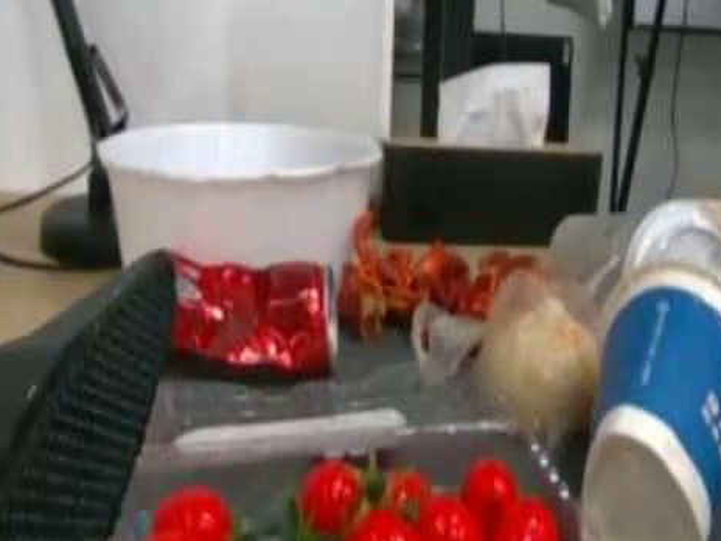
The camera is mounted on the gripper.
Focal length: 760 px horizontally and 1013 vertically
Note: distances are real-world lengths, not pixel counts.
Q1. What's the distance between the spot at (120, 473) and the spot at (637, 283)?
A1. About 13.4 inches.

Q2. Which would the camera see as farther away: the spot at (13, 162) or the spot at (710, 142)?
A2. The spot at (710, 142).

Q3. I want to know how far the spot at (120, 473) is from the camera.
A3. About 4.1 inches.

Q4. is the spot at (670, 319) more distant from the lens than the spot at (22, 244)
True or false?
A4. False.

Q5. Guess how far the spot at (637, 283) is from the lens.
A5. About 15.4 inches.

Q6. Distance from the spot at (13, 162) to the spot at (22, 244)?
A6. About 8.2 inches.

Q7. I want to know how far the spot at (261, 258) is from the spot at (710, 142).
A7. About 111.0 inches.

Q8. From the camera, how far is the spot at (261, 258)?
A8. About 21.1 inches.

